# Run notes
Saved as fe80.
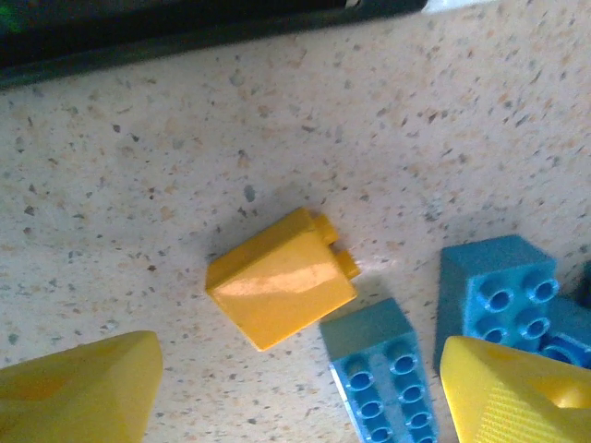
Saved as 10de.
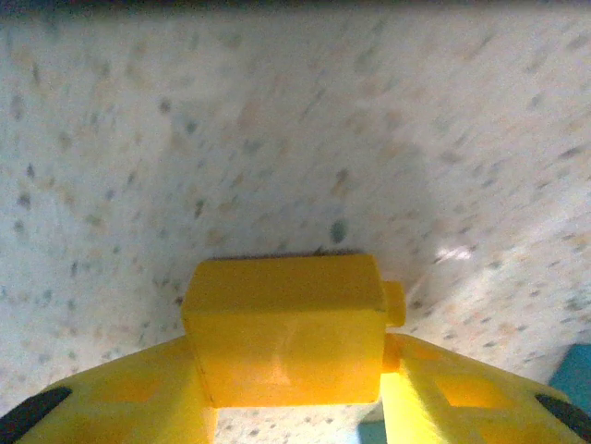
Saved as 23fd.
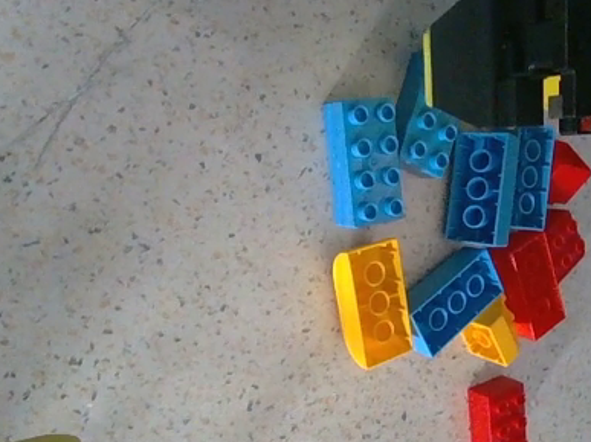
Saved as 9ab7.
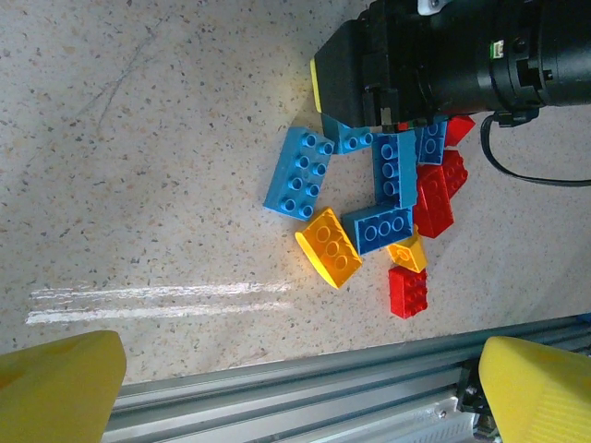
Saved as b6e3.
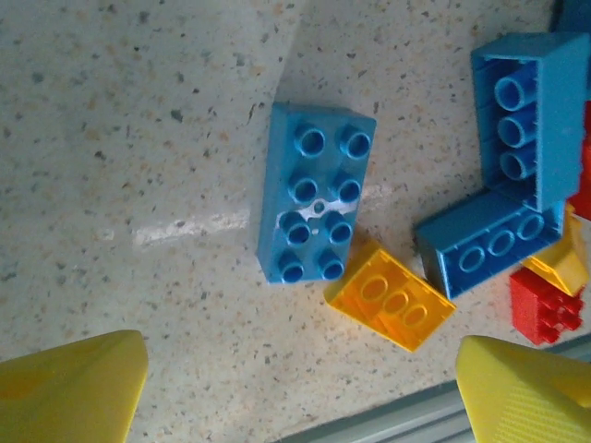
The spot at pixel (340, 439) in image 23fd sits 0.326 meters from the camera.
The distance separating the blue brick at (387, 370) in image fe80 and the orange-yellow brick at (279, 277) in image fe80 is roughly 0.055 meters.
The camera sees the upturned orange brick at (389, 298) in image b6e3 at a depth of 0.156 meters.
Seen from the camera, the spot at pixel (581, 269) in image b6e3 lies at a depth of 0.174 meters.
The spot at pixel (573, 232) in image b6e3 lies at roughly 0.173 meters from the camera.
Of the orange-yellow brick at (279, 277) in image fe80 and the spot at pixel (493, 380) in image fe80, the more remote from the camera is the orange-yellow brick at (279, 277) in image fe80.
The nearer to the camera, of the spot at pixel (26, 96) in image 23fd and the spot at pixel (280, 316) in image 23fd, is the spot at pixel (26, 96) in image 23fd.
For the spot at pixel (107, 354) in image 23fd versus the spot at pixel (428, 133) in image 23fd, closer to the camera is the spot at pixel (107, 354) in image 23fd.
